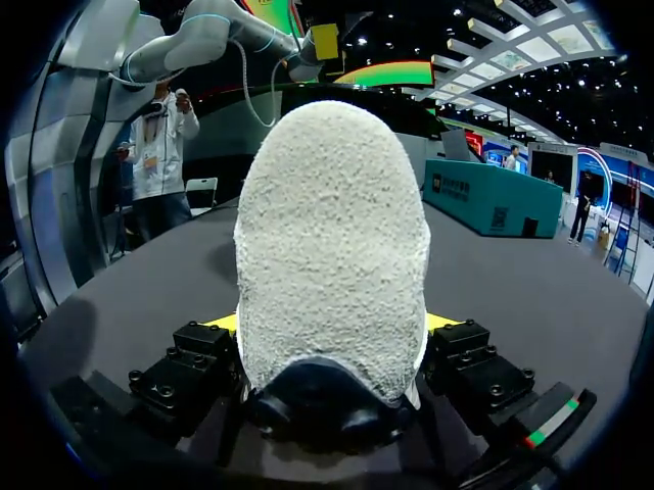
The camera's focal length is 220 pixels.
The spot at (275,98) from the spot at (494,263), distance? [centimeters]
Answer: 279.2 cm or so.
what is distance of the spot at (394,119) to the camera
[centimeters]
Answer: The camera is 225.9 cm from the spot at (394,119).
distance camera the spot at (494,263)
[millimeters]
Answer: About 242 mm.
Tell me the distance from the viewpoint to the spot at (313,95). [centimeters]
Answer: The spot at (313,95) sits about 220.9 cm away.
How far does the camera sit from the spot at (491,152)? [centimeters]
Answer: 537.5 cm, roughly.
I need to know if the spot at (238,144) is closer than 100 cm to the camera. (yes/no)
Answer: No.
